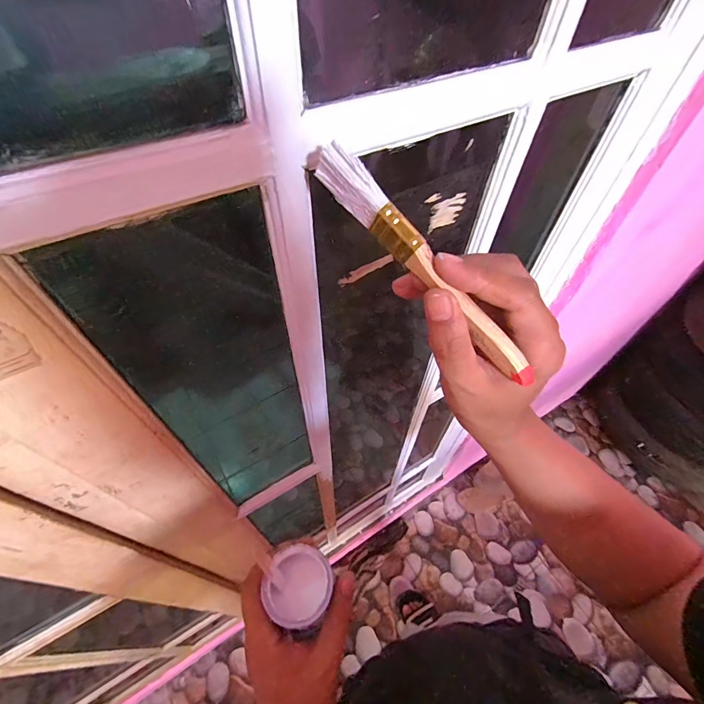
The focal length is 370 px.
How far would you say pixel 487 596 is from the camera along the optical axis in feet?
4.247

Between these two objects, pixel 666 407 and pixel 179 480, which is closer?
pixel 179 480

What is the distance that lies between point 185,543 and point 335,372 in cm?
103.3

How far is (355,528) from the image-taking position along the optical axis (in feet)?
4.085

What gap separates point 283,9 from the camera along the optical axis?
0.153 meters

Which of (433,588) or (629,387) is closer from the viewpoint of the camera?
(433,588)

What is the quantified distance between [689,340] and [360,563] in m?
1.398

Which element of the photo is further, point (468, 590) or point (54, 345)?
point (468, 590)

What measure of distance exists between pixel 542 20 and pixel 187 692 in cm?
168.2

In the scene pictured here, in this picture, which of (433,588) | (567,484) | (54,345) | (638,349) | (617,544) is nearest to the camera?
(54,345)

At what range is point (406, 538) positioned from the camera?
138.5 centimetres

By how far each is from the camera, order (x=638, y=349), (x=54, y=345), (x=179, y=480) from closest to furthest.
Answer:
(x=54, y=345), (x=179, y=480), (x=638, y=349)

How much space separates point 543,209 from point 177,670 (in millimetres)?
1510

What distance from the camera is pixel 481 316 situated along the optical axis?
198 millimetres

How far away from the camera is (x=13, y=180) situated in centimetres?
15.2

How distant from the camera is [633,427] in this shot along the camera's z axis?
1.664 meters

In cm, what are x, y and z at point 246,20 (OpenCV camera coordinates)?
(-4.4, -13.8, 15.3)

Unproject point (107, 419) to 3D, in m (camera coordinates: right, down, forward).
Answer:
(-0.176, 0.049, 0.266)

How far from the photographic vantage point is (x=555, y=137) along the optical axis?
0.420 metres

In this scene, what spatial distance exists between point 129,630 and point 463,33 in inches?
67.41

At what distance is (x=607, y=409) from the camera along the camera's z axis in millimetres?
1709

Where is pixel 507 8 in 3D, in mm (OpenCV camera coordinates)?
(94, -209, 224)

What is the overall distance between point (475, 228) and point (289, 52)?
0.251 meters
